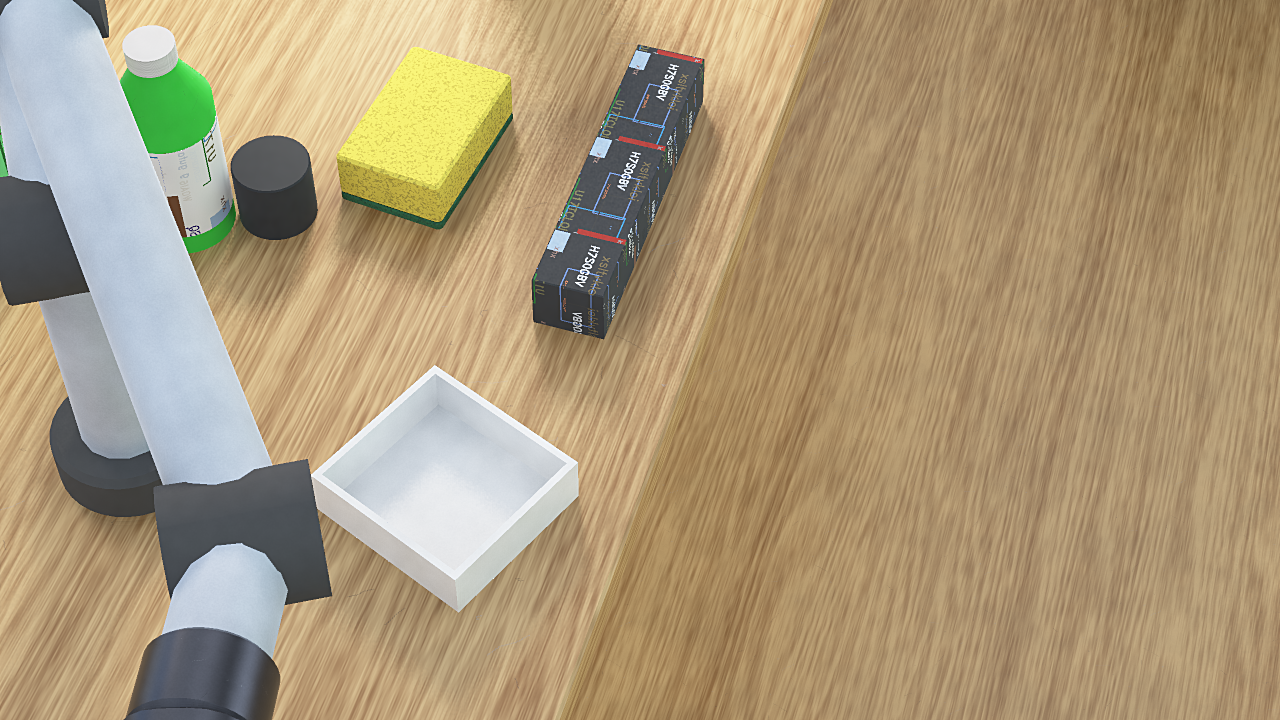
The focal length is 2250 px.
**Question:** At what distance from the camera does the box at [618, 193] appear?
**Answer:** The depth is 137 centimetres.

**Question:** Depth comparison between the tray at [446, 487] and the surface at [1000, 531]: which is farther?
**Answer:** The surface at [1000, 531] sits farther back.

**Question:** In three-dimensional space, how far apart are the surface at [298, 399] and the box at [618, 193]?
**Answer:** It comes to 23 centimetres.

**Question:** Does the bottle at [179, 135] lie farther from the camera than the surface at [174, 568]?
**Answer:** Yep.

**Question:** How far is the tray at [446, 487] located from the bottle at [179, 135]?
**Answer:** approx 26 centimetres

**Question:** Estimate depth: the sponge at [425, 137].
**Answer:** Looks like 140 centimetres.

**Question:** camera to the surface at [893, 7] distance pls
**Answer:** The surface at [893, 7] sits about 257 centimetres away.

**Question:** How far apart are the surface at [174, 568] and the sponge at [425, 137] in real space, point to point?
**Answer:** I get 47 centimetres.

